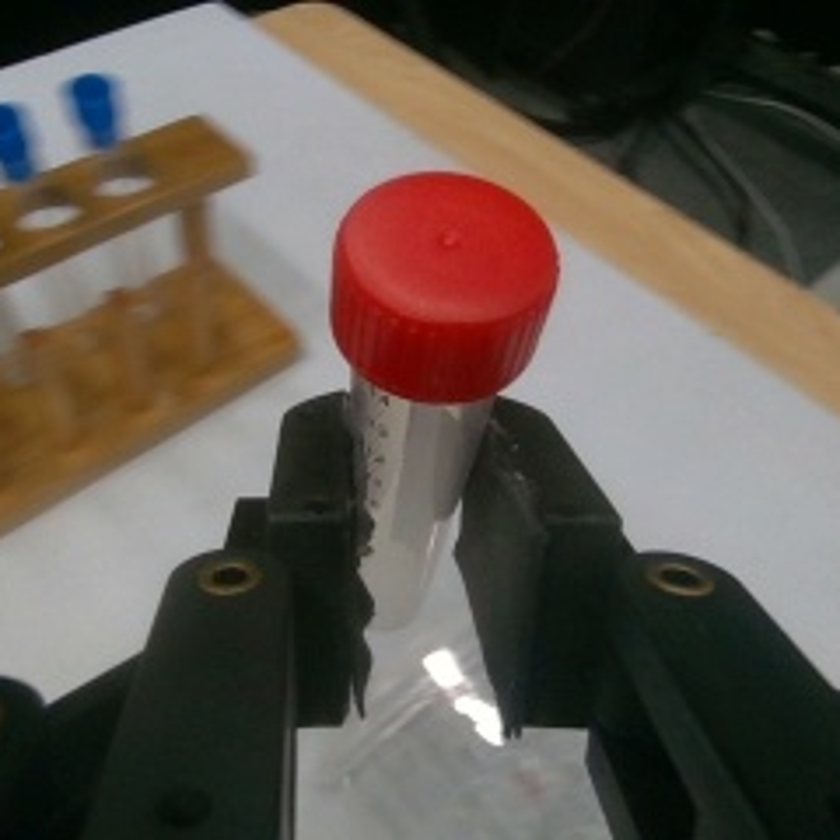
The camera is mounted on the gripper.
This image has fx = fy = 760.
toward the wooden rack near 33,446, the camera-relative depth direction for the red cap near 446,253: farther
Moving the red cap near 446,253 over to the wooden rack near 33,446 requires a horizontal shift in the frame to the left.
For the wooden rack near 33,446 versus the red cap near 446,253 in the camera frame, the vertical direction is down.
